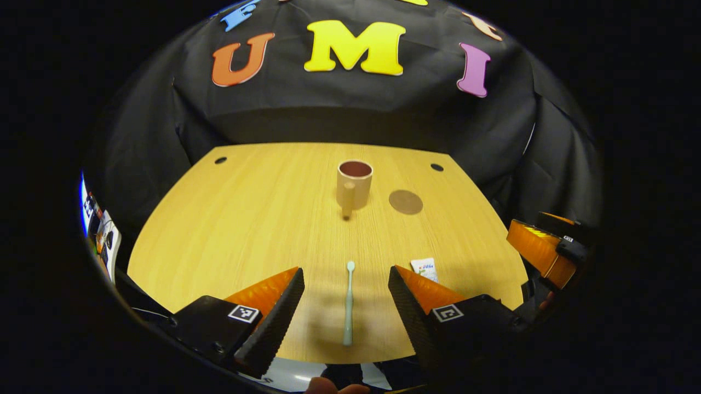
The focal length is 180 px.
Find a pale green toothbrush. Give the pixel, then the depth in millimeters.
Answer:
(349, 304), 225 millimeters

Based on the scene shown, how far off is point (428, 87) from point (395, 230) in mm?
673

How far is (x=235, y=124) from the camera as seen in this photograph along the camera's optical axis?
645 millimetres

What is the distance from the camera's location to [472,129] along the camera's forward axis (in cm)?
55.9

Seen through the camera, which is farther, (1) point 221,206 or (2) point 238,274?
(1) point 221,206

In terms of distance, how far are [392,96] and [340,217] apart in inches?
24.58

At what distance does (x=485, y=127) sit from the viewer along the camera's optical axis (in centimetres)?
51.9

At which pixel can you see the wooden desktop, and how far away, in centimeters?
[246,219], 35.2 centimeters

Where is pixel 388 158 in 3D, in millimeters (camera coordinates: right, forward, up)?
(146, 635, 177)

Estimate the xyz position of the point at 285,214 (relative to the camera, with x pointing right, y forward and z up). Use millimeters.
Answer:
(-146, 377, -36)

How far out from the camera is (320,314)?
211 mm

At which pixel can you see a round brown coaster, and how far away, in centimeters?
(406, 202), 43.4 centimeters

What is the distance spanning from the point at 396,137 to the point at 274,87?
2.046 feet

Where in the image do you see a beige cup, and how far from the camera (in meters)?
[354, 184], 0.350 meters

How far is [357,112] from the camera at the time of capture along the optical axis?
67.1 centimetres

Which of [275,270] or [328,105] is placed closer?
[275,270]

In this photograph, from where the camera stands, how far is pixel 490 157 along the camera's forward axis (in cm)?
57.9

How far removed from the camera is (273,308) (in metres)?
0.075

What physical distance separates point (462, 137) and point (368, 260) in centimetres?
70.2

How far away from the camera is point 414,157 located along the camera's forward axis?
0.668 metres

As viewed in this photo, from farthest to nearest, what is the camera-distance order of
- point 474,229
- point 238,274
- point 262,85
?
point 262,85, point 474,229, point 238,274
